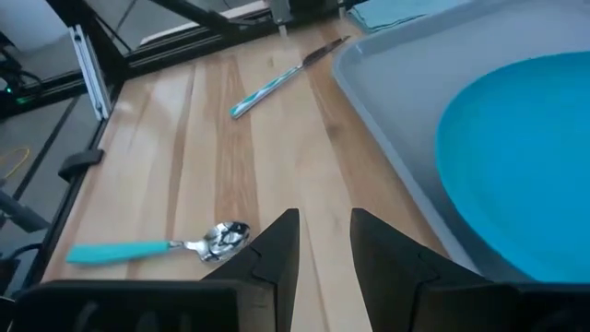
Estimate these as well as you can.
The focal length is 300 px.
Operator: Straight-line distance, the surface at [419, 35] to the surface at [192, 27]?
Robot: about 448 millimetres
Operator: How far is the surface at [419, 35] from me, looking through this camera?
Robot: about 415 millimetres
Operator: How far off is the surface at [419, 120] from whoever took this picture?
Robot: about 323 millimetres
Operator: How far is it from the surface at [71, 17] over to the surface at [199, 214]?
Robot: about 428 millimetres
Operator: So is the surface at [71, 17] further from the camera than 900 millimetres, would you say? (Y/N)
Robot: N
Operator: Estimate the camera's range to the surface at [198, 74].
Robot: about 509 millimetres
